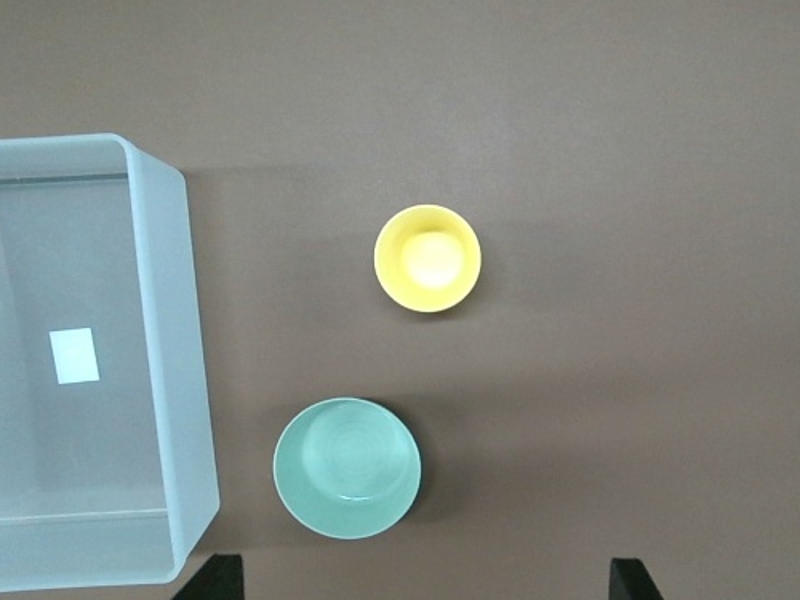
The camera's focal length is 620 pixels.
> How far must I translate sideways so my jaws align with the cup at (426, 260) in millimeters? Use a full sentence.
The arm's lateral step to align the jaws with the cup at (426, 260) is 26 mm to the left.
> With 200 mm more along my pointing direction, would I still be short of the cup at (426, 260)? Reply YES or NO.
YES.
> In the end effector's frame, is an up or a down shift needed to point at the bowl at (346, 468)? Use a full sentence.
For pointing at the bowl at (346, 468), the required vertical shift in gripper coordinates is down.
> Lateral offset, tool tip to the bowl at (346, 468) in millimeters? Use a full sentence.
Seen from the wrist camera, the bowl at (346, 468) is offset from the fingertips by 99 mm to the left.
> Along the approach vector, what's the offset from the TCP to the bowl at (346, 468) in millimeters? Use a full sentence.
The axial distance from the jaws to the bowl at (346, 468) is 380 mm.
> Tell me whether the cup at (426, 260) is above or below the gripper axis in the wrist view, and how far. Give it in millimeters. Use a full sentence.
In the end effector's frame, the cup at (426, 260)'s up/down displacement from the approach line is 92 mm up.
